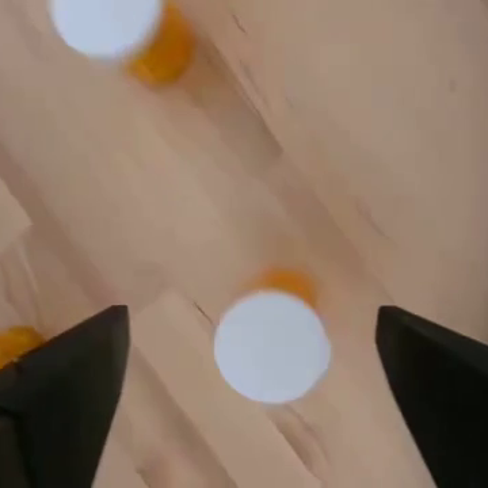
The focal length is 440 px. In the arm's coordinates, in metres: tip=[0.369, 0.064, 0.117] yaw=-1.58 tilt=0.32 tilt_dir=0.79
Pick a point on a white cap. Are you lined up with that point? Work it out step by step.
White cap: at (271, 346)
Going straight down, the gripper lands at: (291, 251)
Error right in the image: about -0.003 m
Error up in the image: about -0.028 m
Image right, in the arm's axes = (cos(yaw), sin(yaw)) = (cos(-1.58), sin(-1.58)) = (-0.009, -1.000)
Image up, in the arm's axes = (-sin(yaw), cos(yaw)) = (1.000, -0.009)
Move = error right * image right + error up * image up = -0.003 * (-0.009, -1.000) + (-0.028) * (1.000, -0.009) = (-0.028, 0.003) m
New position = tip + move = (0.369, 0.064) + (-0.028, 0.003) = (0.341, 0.067) m
Length of the move = sqrt((-0.028)^2 + 0.003^2) = 0.028 m
Lined up (within 0.02 m)? 0.028 >= 0.02, so no
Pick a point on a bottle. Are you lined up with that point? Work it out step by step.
Bottle: at (130, 34)
Going straight down, the gripper lands at: (291, 251)
Error right in the image: about -0.059 m
Error up in the image: about 0.090 m
Image right, in the arm's axes = (cos(yaw), sin(yaw)) = (cos(-1.58), sin(-1.58)) = (-0.009, -1.000)
Image up, in the arm's axes = (-sin(yaw), cos(yaw)) = (1.000, -0.009)
Move = error right * image right + error up * image up = -0.059 * (-0.009, -1.000) + 0.090 * (1.000, -0.009) = (0.091, 0.058) m
New position = tip + move = (0.369, 0.064) + (0.091, 0.058) = (0.460, 0.122) m
Length of the move = sqrt(0.091^2 + 0.058^2) = 0.108 m
Lined up (within 0.02 m)? 0.108 >= 0.02, so no
